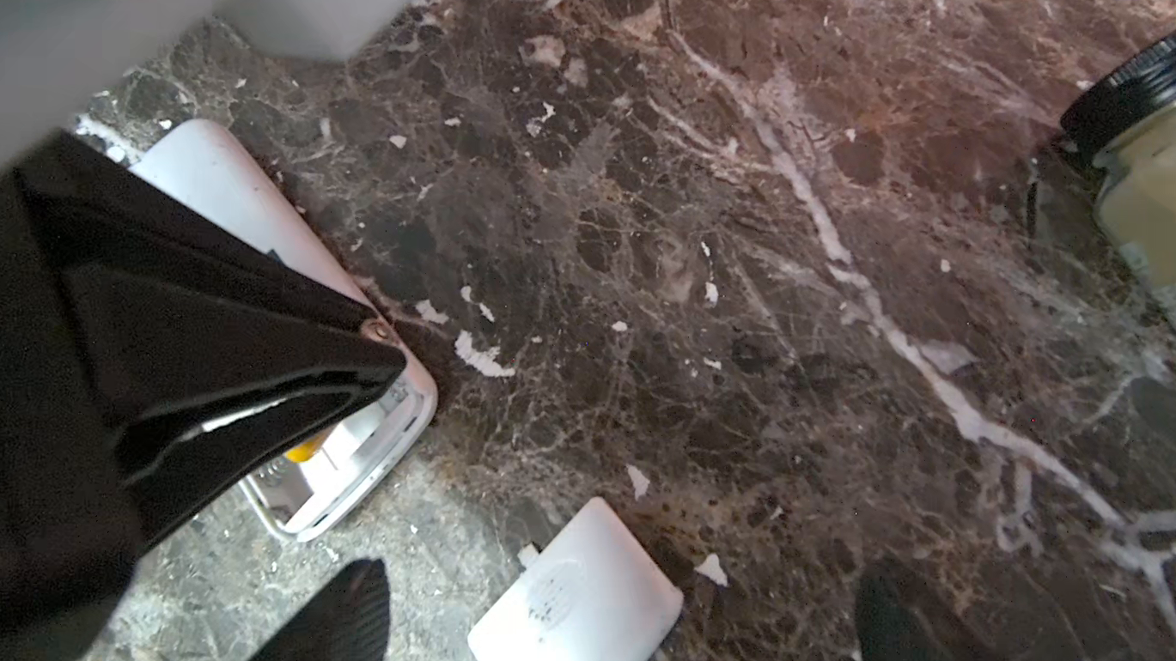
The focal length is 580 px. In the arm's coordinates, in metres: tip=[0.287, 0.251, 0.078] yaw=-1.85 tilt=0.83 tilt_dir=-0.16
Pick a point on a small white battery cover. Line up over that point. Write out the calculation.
Small white battery cover: pixel (575, 627)
Going straight down, the gripper lands at: (642, 555)
Error right in the picture ~ -0.016 m
Error up in the picture ~ -0.016 m
Picture right, in the arm's axes = (cos(yaw), sin(yaw)) = (cos(-1.85), sin(-1.85)) = (-0.276, -0.961)
Picture up, in the arm's axes = (-sin(yaw), cos(yaw)) = (0.961, -0.276)
Move = error right * picture right + error up * picture up = -0.016 * (-0.276, -0.961) + (-0.016) * (0.961, -0.276) = (-0.011, 0.020) m
Goal = tip + move = (0.287, 0.251) + (-0.011, 0.020) = (0.276, 0.271) m
Distance to move = sqrt((-0.011)**2 + 0.020**2) = 0.023 m
Already lined up (within 0.02 m)? 0.023 >= 0.02, so no
